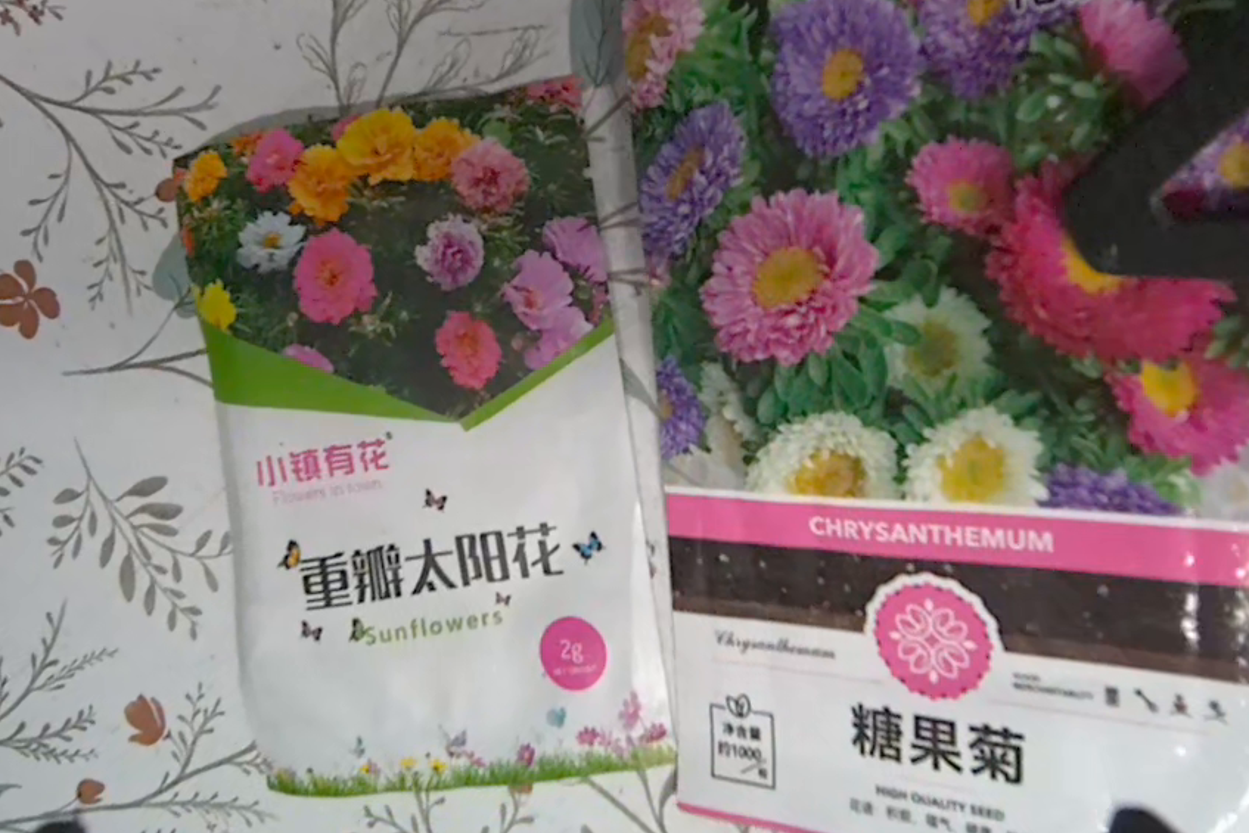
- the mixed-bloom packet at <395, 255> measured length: 14.9 centimeters
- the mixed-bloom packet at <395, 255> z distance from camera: 22.9 centimeters
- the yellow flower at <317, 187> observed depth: 23.0 centimeters
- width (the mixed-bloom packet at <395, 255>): 9.7 centimeters
